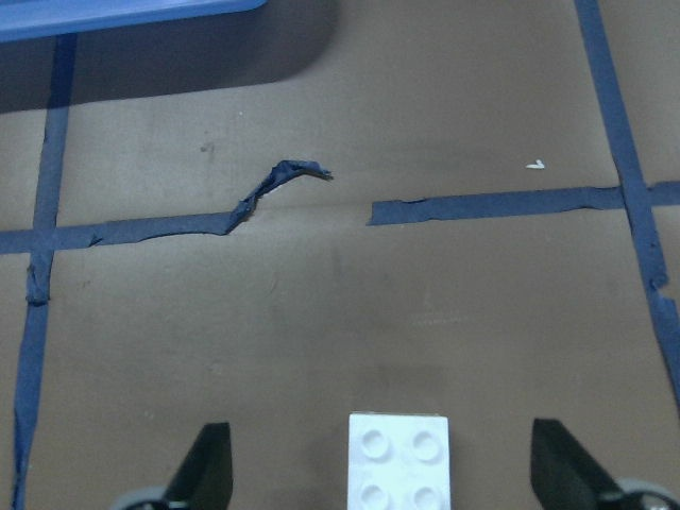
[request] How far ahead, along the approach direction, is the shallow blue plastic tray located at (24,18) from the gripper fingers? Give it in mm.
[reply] 52 mm
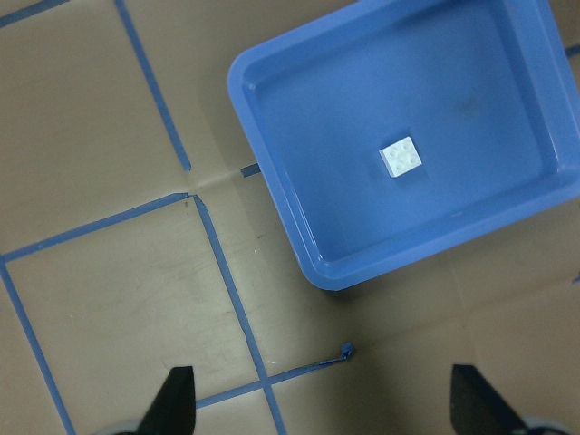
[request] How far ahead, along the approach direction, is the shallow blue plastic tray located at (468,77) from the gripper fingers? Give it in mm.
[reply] 322 mm
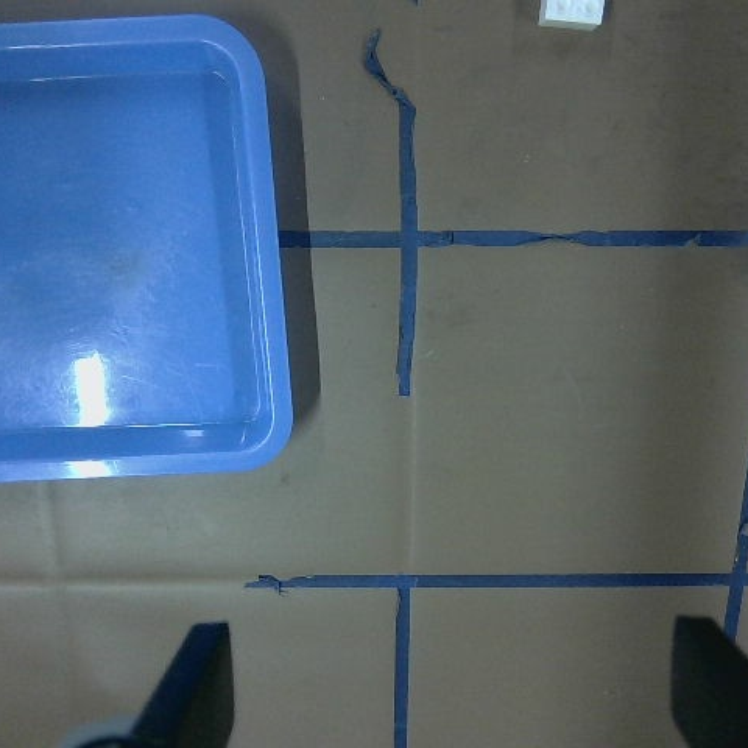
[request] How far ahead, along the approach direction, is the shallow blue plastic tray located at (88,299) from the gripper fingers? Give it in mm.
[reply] 307 mm
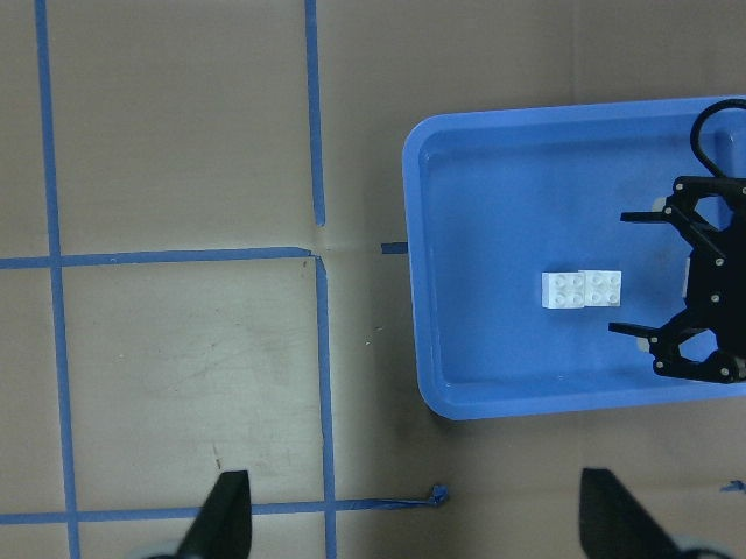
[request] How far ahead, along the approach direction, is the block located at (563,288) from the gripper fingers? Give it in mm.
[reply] 329 mm
